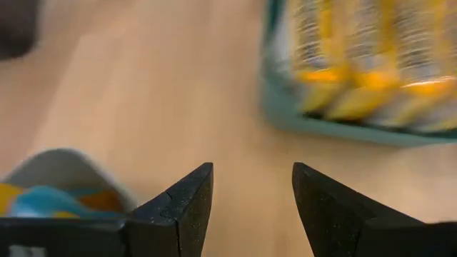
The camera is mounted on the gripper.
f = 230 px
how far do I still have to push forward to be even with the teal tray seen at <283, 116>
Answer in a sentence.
Looking down the gripper's axis, the fingertips are behind the teal tray seen at <283, 116> by 9.9 cm.
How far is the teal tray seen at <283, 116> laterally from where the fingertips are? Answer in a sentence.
Measured left/right from the fingertips, the teal tray seen at <283, 116> sits 3.6 cm to the right.
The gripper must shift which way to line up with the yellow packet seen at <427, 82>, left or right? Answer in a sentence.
Relative to my fingers, the yellow packet seen at <427, 82> is on my right.
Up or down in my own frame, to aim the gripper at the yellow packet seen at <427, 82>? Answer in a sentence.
In the gripper's own frame, pointing straight at the yellow packet seen at <427, 82> requires the gripper to move up.
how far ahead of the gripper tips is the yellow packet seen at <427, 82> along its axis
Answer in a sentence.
The yellow packet seen at <427, 82> lies ahead of the gripper tips, along the gripper axis, by 6.1 cm.
